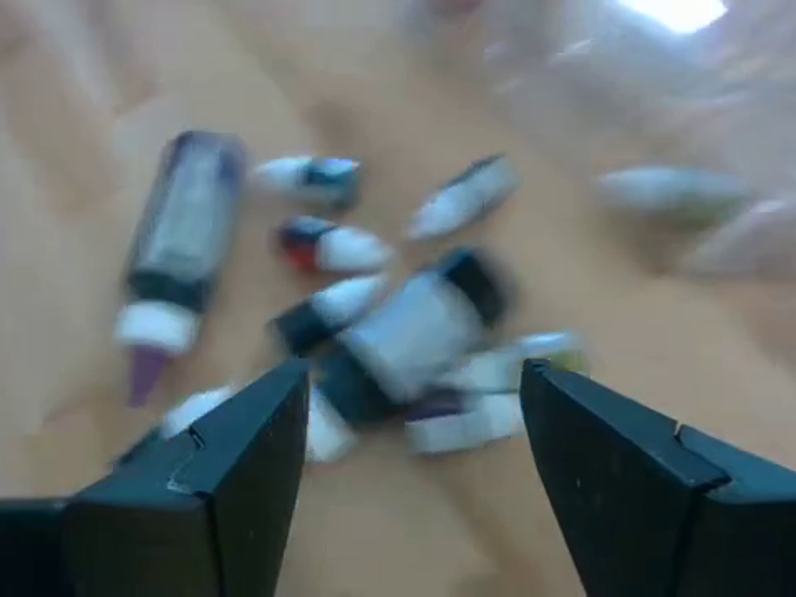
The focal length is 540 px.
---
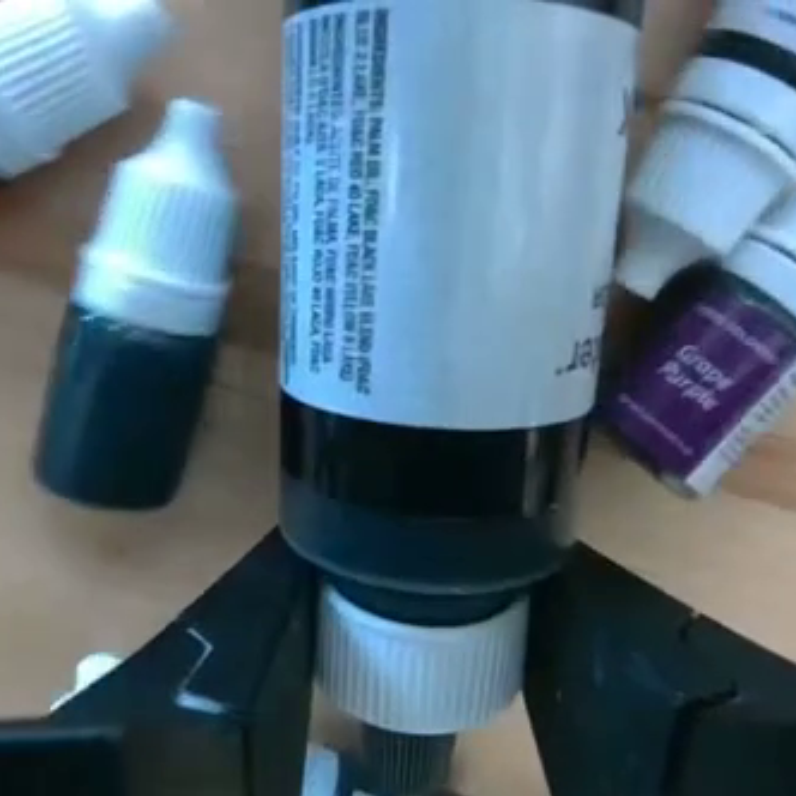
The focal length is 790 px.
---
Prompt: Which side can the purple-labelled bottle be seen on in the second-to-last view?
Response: Left

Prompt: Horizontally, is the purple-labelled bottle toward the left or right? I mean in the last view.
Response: Right

